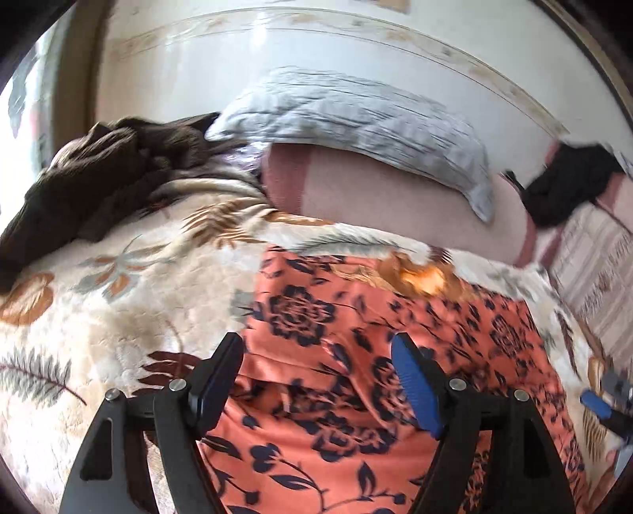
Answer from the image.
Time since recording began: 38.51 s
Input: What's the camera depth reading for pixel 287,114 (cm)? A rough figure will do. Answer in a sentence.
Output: By my estimate, pixel 287,114 is 37 centimeters from the camera.
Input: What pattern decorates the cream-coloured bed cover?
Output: It has a pattern of leaves in brown, orange and grey tones.
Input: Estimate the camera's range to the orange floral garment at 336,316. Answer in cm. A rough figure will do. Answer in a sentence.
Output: By my estimate, the orange floral garment at 336,316 is 25 centimeters from the camera.
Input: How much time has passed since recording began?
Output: 38.51 seconds have passed since recording began.
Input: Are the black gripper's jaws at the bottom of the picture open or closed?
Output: Open
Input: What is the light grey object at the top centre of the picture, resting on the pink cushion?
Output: A pillow
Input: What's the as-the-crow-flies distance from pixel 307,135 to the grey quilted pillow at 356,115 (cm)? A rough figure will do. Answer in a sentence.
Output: The real-world distance between pixel 307,135 and the grey quilted pillow at 356,115 is approximately 10 centimeters.
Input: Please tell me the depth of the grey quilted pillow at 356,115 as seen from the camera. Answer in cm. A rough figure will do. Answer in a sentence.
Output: The grey quilted pillow at 356,115 sits 37 centimeters from the camera.
